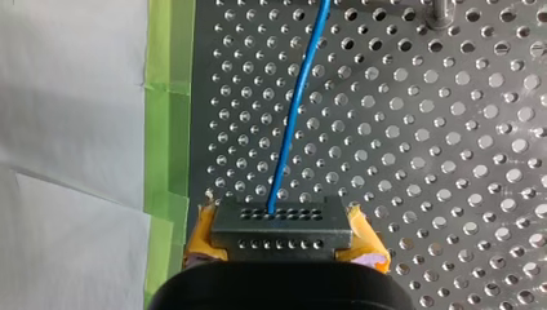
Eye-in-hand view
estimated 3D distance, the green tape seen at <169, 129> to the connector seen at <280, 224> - 26.0 centimeters.
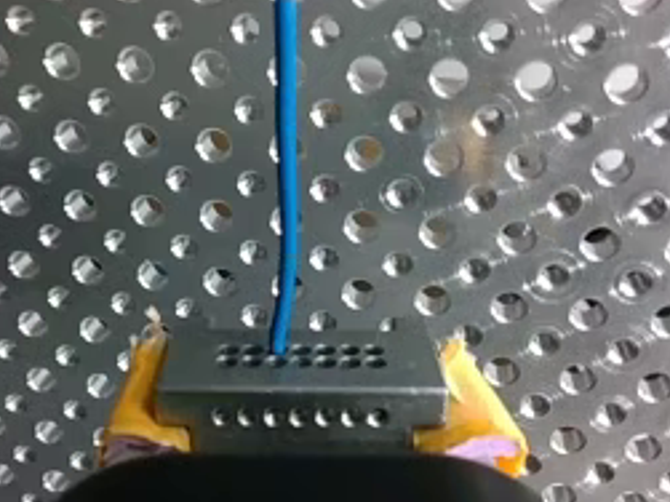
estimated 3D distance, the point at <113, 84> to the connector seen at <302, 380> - 12.0 centimeters.
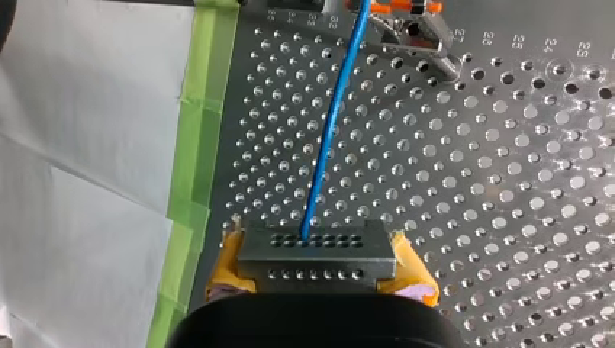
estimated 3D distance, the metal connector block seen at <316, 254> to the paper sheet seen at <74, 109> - 48.2 centimeters.
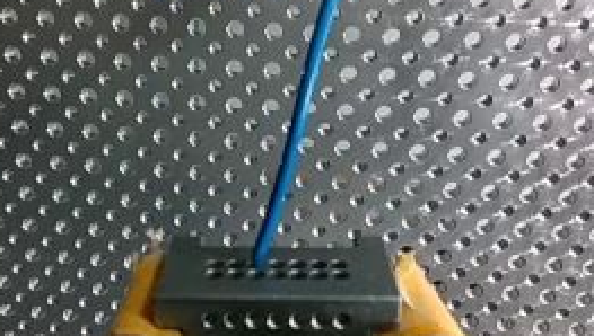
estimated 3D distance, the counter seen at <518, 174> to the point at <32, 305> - 29.6 centimeters.
